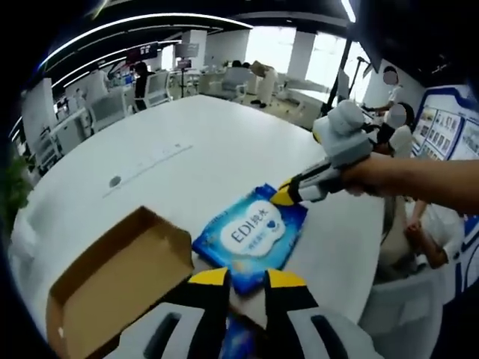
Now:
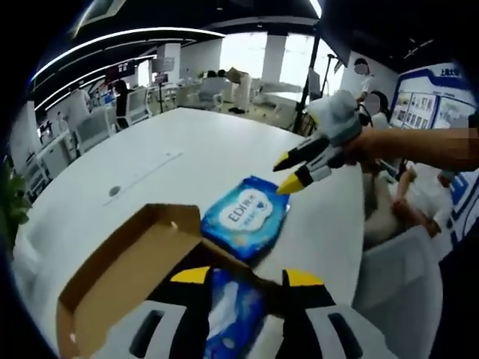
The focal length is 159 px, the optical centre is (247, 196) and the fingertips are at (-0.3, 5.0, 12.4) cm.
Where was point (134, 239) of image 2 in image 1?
[127, 242]
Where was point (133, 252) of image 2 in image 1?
[125, 257]
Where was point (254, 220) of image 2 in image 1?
[261, 243]
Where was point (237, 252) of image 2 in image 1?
[236, 281]
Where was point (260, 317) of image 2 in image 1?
[248, 355]
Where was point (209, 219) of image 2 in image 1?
[209, 235]
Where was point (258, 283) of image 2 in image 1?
[251, 324]
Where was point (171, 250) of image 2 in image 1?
[161, 270]
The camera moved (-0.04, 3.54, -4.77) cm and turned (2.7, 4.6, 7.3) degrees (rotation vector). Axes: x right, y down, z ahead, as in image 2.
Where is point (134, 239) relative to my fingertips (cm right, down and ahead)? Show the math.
Same point in image 1: (127, 242)
Lens distortion: too large to triangulate
Estimated depth ~ 22.6 cm
Right of the camera ~ -20.5 cm
Down from the camera ~ 7.8 cm
From the fingertips = (right, down, depth) - fingertips = (-20.5, 7.8, 22.6) - (-0.3, 5.0, 12.4) = (-20.2, 2.8, 10.2) cm
Between the fingers? no
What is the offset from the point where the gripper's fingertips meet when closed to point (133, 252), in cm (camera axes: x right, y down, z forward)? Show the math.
Same point in image 1: (125, 257)
Lens distortion: too large to triangulate
Estimated depth ~ 19.7 cm
Right of the camera ~ -18.5 cm
Down from the camera ~ 9.1 cm
From the fingertips = (right, down, depth) - fingertips = (-18.5, 9.1, 19.7) - (-0.3, 5.0, 12.4) = (-18.2, 4.1, 7.3) cm
Between the fingers? no
